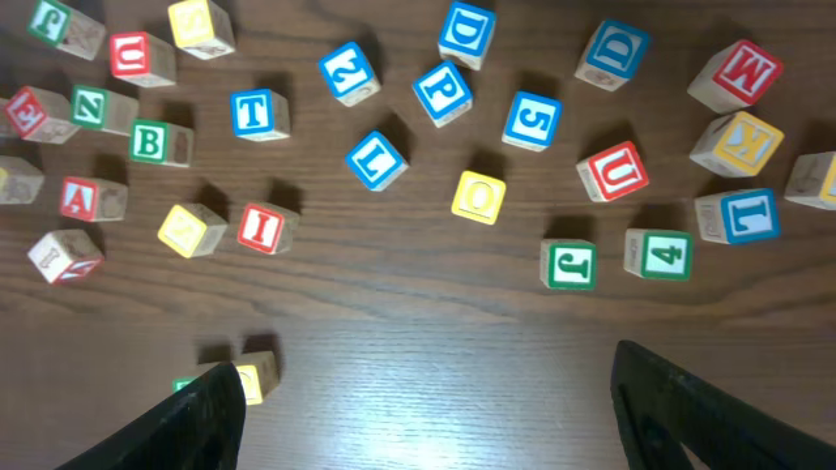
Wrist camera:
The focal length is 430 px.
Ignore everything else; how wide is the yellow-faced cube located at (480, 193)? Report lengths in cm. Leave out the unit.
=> 2.9
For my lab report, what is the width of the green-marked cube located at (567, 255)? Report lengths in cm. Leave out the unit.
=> 3.4
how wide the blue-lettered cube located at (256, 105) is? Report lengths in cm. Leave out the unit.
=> 3.9
